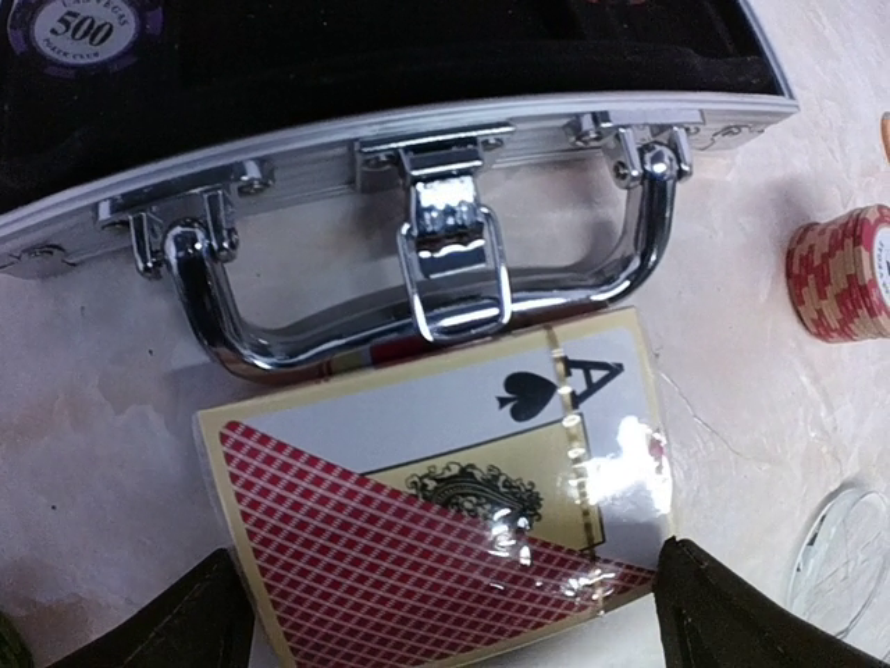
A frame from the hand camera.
Up/down (gripper camera) from the tool axis to the red-backed card deck	up
